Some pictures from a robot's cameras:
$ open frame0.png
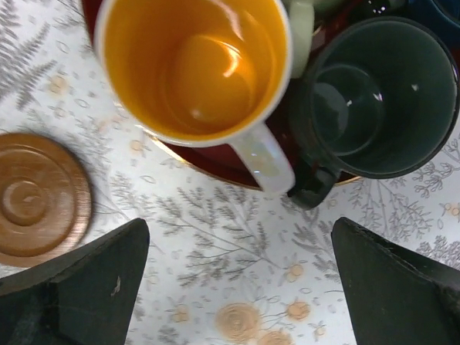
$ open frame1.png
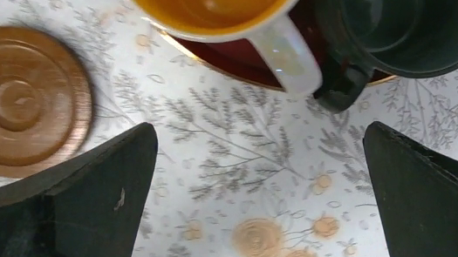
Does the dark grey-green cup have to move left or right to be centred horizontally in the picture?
Left.
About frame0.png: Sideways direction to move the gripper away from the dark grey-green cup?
Left.
